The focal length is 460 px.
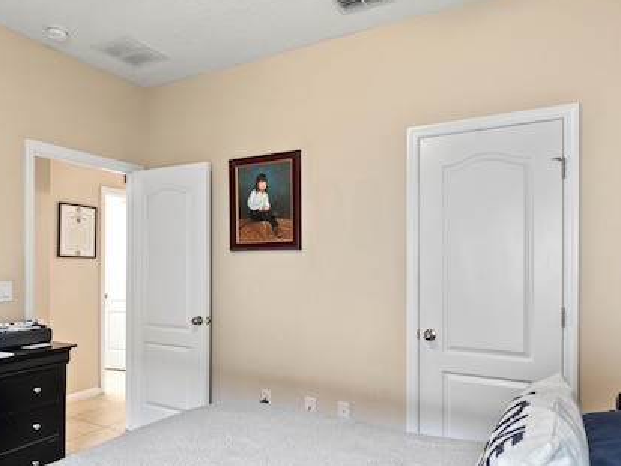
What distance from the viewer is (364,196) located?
301cm

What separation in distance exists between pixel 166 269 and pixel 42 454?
5.04ft

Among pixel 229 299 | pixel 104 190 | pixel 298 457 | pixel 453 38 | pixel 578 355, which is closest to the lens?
pixel 298 457

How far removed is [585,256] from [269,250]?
6.56 ft

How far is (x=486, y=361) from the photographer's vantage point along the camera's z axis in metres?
2.55

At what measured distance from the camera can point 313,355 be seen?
10.3 ft

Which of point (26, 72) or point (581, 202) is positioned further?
point (26, 72)

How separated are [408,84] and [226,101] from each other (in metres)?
1.46

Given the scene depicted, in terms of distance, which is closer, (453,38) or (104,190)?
(453,38)

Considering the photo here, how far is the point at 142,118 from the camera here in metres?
4.07

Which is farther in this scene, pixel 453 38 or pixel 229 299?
pixel 229 299

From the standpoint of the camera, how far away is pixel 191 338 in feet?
11.7

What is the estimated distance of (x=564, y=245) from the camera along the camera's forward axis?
239 centimetres

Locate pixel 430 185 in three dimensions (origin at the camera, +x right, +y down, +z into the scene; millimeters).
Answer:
(722, -277, 2774)

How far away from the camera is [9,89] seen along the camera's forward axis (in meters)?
3.10

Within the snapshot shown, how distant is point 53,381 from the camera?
2.74 m

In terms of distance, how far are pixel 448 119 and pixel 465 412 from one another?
1.72 meters

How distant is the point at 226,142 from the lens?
364cm

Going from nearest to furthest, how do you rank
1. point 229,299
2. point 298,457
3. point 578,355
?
point 298,457, point 578,355, point 229,299

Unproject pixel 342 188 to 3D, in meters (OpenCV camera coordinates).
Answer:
(0.21, -0.29, 3.10)

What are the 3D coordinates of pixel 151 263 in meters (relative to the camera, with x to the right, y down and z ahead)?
(-1.31, 0.26, 3.82)

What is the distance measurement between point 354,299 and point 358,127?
113 cm

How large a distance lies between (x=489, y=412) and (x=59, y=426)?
254cm
